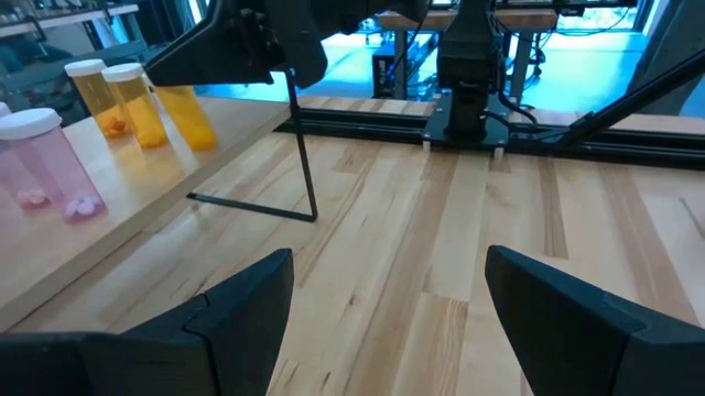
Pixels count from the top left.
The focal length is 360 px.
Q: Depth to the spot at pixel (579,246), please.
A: Relative to the camera, the spot at pixel (579,246) sits at a depth of 36.8 centimeters.
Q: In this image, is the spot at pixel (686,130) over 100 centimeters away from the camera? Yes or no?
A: no
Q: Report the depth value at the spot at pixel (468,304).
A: Relative to the camera, the spot at pixel (468,304) sits at a depth of 32.0 centimeters.
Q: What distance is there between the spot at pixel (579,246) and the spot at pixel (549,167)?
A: The vector from the spot at pixel (579,246) to the spot at pixel (549,167) has a length of 16.3 centimeters.
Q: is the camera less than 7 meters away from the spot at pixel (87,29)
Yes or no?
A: yes
